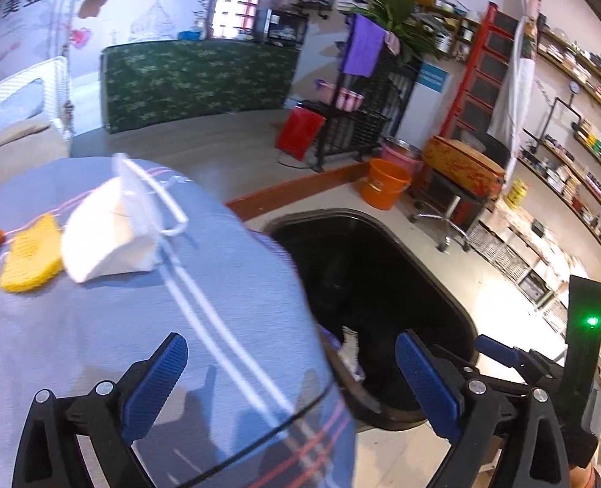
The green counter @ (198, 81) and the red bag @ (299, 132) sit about 1112 mm from each other.
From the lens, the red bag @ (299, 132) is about 1566 mm away.
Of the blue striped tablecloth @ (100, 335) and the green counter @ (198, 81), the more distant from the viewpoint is the green counter.
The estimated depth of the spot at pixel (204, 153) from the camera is 1464 mm.
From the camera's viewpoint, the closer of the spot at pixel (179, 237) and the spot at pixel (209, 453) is the spot at pixel (209, 453).
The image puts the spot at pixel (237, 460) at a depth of 102 mm.
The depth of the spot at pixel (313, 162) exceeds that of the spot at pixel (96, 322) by 1439 mm.
